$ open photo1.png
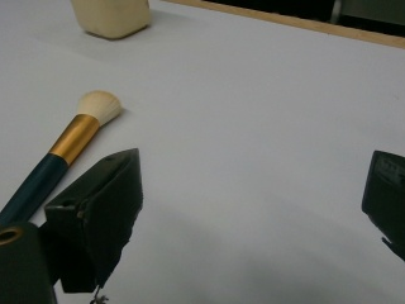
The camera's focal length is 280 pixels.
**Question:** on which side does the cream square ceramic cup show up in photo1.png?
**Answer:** left

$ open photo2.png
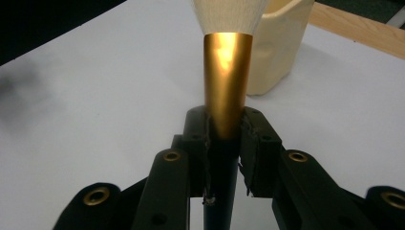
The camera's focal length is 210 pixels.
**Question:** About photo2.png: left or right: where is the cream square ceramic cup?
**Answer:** right

